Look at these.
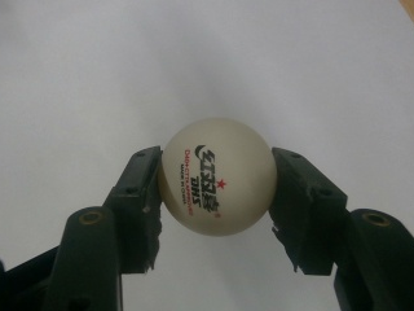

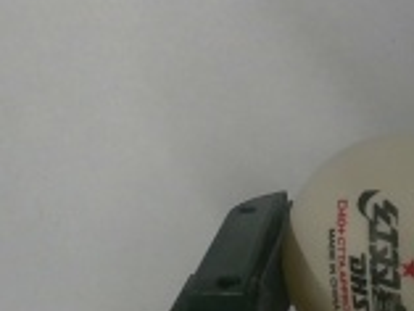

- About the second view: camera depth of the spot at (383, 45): 163 mm.
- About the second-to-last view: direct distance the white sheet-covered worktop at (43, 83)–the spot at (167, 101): 104 mm.
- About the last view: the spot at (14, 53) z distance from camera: 181 mm.
